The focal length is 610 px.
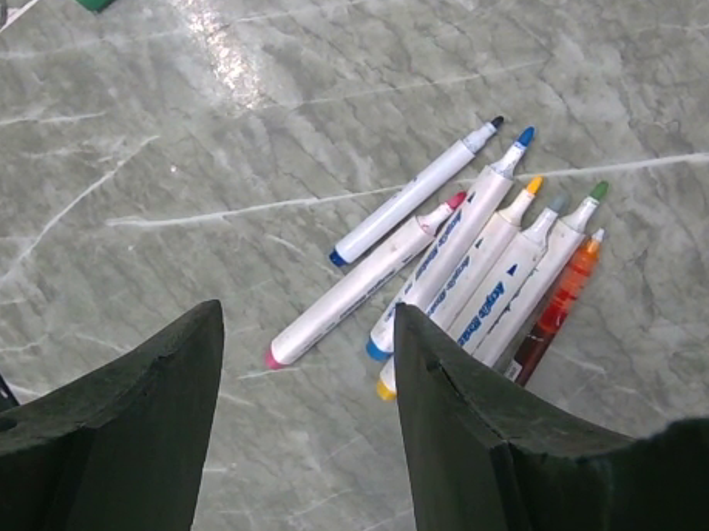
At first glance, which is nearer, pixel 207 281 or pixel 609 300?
pixel 609 300

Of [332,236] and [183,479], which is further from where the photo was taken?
[332,236]

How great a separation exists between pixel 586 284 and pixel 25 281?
25.7 centimetres

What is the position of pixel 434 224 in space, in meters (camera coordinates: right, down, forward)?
(0.031, -0.016, 0.240)

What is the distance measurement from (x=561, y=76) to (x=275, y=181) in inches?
4.68

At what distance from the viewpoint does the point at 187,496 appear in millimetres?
117

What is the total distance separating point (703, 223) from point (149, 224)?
227 mm

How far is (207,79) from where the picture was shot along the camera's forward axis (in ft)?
0.811

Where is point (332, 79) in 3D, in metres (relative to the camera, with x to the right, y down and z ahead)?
(-0.009, -0.074, 0.239)

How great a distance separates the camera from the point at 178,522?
0.111m

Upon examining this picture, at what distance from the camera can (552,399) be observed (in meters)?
0.262

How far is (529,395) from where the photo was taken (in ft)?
0.301

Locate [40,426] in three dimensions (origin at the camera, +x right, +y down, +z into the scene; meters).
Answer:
(-0.040, 0.020, 0.075)

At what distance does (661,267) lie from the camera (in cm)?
24.0

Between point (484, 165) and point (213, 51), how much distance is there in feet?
0.390

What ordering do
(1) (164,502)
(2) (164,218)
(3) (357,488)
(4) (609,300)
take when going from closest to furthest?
(1) (164,502)
(4) (609,300)
(2) (164,218)
(3) (357,488)

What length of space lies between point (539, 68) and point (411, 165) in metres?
0.060

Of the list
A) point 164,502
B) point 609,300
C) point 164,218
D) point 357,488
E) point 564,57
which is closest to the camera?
point 164,502

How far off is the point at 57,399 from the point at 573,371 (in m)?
0.217

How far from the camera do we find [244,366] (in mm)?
282

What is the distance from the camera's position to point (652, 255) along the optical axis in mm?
239

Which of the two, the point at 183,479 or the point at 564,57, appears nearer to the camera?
the point at 183,479

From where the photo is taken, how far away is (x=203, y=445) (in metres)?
0.131
